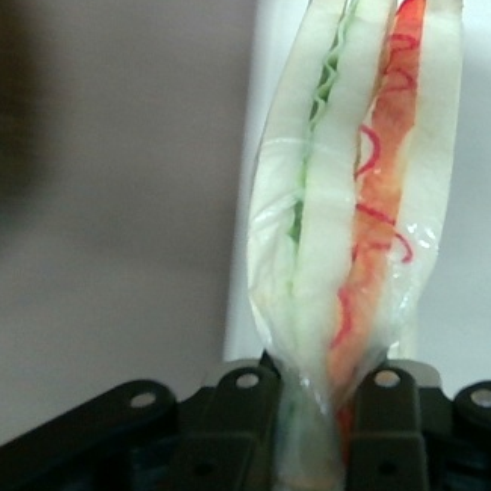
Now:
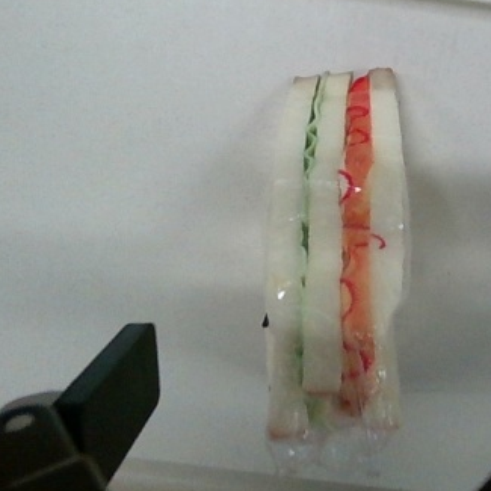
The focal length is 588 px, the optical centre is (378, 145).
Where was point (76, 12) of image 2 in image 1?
hidden
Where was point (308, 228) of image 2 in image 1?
moved
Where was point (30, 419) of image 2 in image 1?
on the gripper
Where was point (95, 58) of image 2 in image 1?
hidden
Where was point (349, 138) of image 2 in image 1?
moved
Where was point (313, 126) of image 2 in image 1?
moved
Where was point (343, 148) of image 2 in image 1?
moved
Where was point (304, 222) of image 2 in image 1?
moved
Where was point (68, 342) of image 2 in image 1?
hidden
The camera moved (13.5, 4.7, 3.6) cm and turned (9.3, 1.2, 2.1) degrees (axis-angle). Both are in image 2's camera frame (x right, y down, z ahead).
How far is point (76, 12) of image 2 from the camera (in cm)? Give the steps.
Match in image 1: hidden, so can't triangulate
Depth ≈ 26.1 cm
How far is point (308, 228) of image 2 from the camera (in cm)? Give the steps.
Match in image 1: it moved, so can't triangulate
Depth ≈ 21.2 cm
